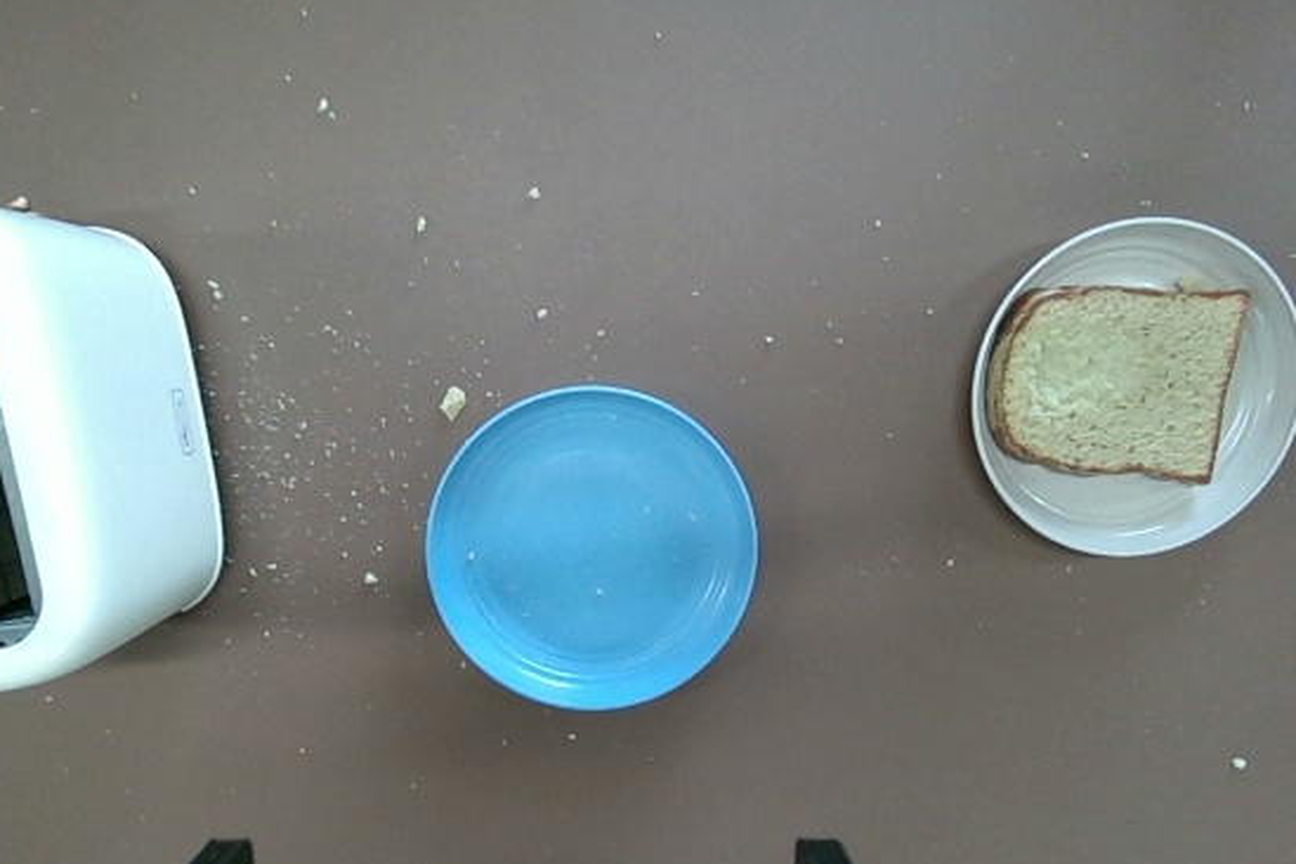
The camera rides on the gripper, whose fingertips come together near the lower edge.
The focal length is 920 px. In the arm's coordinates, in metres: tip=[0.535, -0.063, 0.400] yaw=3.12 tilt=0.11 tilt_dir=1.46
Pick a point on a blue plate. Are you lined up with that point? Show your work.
Blue plate: pixel (591, 527)
Where the gripper would land: (575, 484)
Offset right in the picture: about 0.009 m
Offset up in the picture: about -0.028 m
Picture right, in the arm's axes = (cos(yaw), sin(yaw)) = (cos(3.12), sin(3.12)) = (-1.000, 0.022)
Picture up, in the arm's axes = (-sin(yaw), cos(yaw)) = (-0.022, -1.000)
Move = offset right * picture right + offset up * picture up = 0.009 * (-1.000, 0.022) + (-0.028) * (-0.022, -1.000) = (-0.008, 0.028) m
Target = tip + move = (0.535, -0.063) + (-0.008, 0.028) = (0.527, -0.035) m
Distance to move = sqrt((-0.008)^2 + 0.028^2) = 0.029 m
Lined up (within 0.02 m)? 0.029 >= 0.02, so no
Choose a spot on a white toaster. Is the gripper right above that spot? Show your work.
White toaster: pixel (24, 343)
Where the gripper would land: (575, 484)
Offset right in the picture: about -0.233 m
Offset up in the picture: about 0.093 m
Picture right, in the arm's axes = (cos(yaw), sin(yaw)) = (cos(3.12), sin(3.12)) = (-1.000, 0.022)
Picture up, in the arm's axes = (-sin(yaw), cos(yaw)) = (-0.022, -1.000)
Move = offset right * picture right + offset up * picture up = -0.233 * (-1.000, 0.022) + 0.093 * (-0.022, -1.000) = (0.231, -0.098) m
Target = tip + move = (0.535, -0.063) + (0.231, -0.098) = (0.766, -0.161) m
Distance to move = sqrt(0.231^2 + (-0.098)^2) = 0.251 m
Lined up (within 0.02 m)? 0.251 >= 0.02, so no
